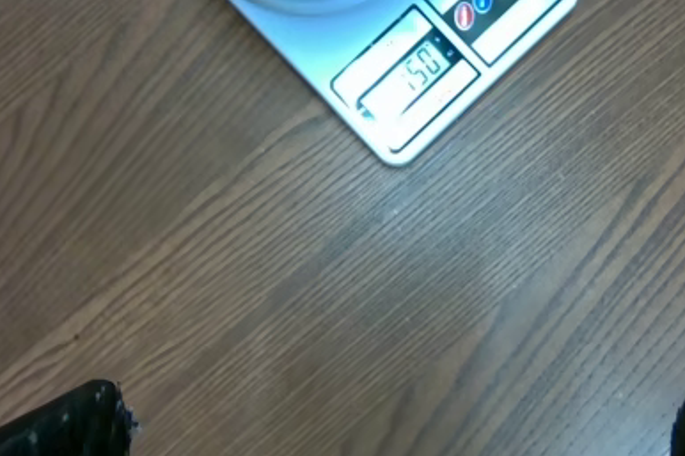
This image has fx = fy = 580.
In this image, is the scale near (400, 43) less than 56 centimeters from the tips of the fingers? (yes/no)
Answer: yes
